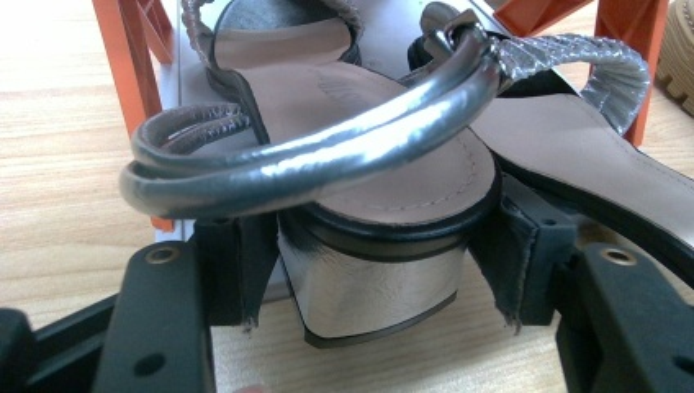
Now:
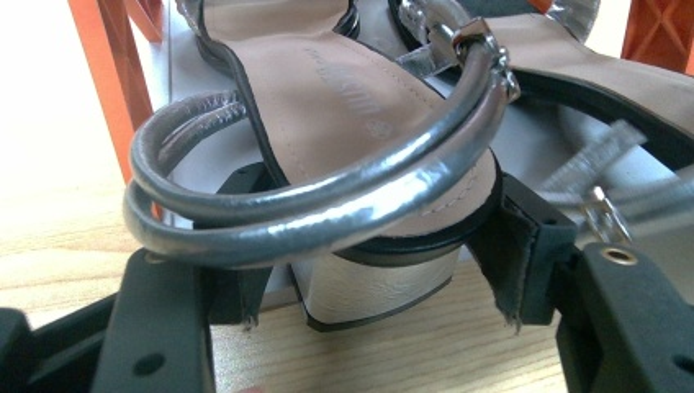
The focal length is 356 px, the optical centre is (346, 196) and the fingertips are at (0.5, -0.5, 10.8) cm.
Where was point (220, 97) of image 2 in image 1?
[225, 108]
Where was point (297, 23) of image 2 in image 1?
[302, 55]
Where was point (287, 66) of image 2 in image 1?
[290, 83]
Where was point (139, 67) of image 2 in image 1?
[156, 84]
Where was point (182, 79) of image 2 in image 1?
[191, 97]
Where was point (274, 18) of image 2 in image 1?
[280, 52]
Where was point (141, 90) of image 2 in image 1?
[156, 105]
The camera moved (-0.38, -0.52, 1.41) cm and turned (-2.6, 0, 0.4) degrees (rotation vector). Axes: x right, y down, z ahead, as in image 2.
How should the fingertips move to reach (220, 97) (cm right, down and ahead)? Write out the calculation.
In image 1: (225, 108)
Lens distortion: small
Without the rotation = (225, 108) rotated by (2.6, 0, -0.4) degrees = (223, 92)
Parallax in y = 92 − 97 = -5 px, too small to triangulate
Estimated depth ≈ 11.8 cm
Right of the camera = (x − centre x) × depth ÷ focal length = (220 − 346) × 11.8 ÷ 356 = -4.2 cm
Down from the camera = (y − centre y) × depth ÷ focal length = (97 − 196) × 11.8 ÷ 356 = -3.3 cm
Offset = (right, down, depth) − fingertips = (-4.2, -3.3, 11.8) − (0.5, -0.5, 10.8) = (-4.7, -2.8, 1.0) cm
Between the fingers? no
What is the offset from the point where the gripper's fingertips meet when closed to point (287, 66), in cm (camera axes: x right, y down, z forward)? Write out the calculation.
In image 1: (290, 83)
Lens distortion: small
Without the rotation = (290, 83) rotated by (2.6, 0, -0.4) degrees = (288, 65)
Parallax in x = 288 − 287 = 1 px, too small to triangulate
Estimated depth ≈ 10.9 cm
Right of the camera = (x − centre x) × depth ÷ focal length = (287 − 346) × 10.9 ÷ 356 = -1.8 cm
Down from the camera = (y − centre y) × depth ÷ focal length = (66 − 196) × 10.9 ÷ 356 = -4.0 cm
Offset = (right, down, depth) − fingertips = (-1.8, -4.0, 10.9) − (0.5, -0.5, 10.8) = (-2.3, -3.5, 0.1) cm
Between the fingers? no
